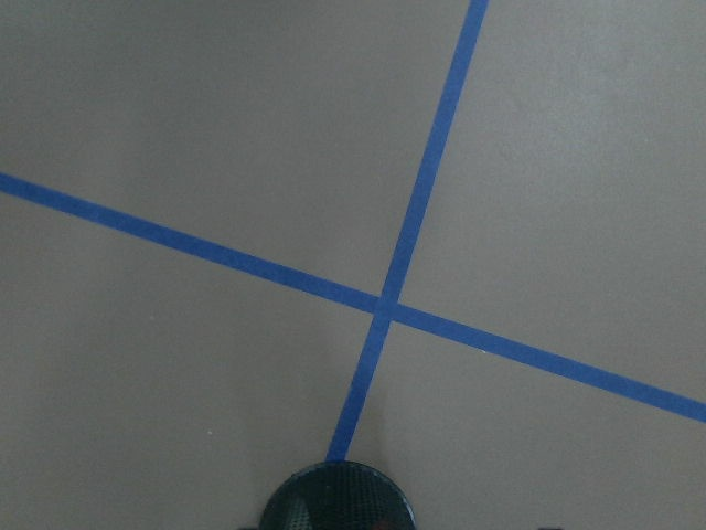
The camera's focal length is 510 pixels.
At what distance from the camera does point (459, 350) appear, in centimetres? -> roughly 27 centimetres
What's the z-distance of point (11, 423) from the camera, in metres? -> roughly 0.25 metres
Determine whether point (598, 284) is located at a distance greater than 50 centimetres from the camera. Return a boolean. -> false
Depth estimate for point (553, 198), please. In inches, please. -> roughly 11 inches
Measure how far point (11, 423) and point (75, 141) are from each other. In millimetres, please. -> roughly 145 millimetres
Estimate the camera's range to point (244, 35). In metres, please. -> roughly 0.27 metres
